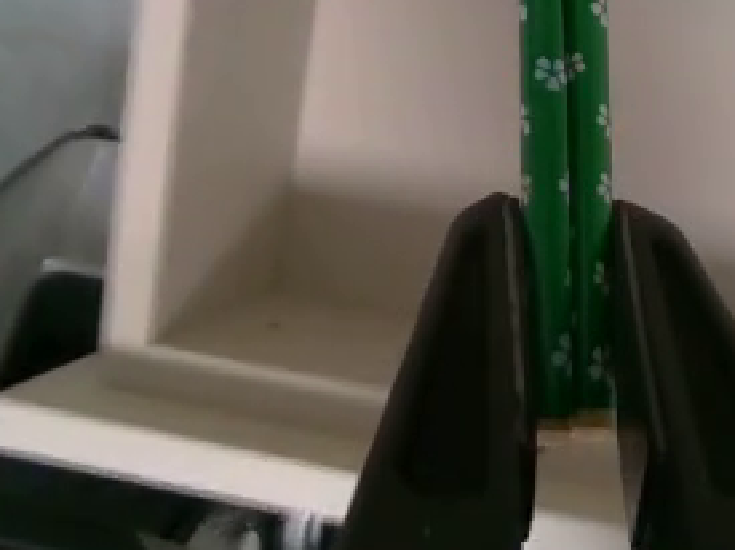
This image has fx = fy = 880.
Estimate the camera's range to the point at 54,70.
I'd estimate 0.903 m.

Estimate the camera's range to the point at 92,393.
I'd estimate 0.327 m.

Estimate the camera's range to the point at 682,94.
I'd estimate 0.407 m.

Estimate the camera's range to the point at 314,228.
I'd estimate 0.456 m.

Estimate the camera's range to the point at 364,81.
I'd estimate 0.439 m.

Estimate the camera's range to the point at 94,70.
I'd estimate 0.891 m.

